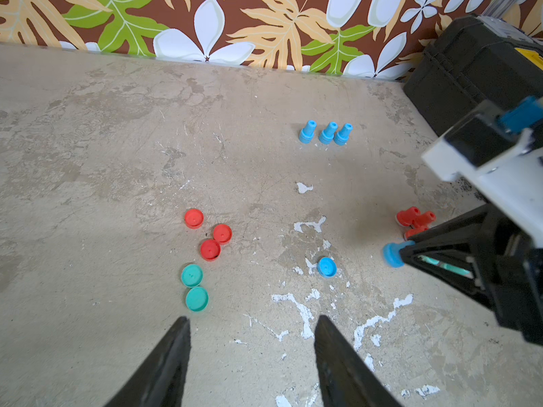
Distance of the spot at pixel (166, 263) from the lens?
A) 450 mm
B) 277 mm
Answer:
B) 277 mm
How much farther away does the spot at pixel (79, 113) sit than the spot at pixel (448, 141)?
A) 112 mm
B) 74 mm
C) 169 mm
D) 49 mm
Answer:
C) 169 mm
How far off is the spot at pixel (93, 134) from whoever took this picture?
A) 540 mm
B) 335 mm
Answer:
B) 335 mm
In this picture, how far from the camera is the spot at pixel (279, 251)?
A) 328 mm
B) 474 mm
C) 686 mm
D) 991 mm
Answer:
A) 328 mm
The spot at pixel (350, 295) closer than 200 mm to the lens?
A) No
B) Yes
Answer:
A) No
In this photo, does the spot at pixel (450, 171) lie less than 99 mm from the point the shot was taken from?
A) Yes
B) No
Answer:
B) No
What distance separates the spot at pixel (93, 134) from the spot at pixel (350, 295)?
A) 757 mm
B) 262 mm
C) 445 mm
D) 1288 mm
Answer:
C) 445 mm
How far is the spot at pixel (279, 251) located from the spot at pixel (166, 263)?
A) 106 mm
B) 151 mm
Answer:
B) 151 mm
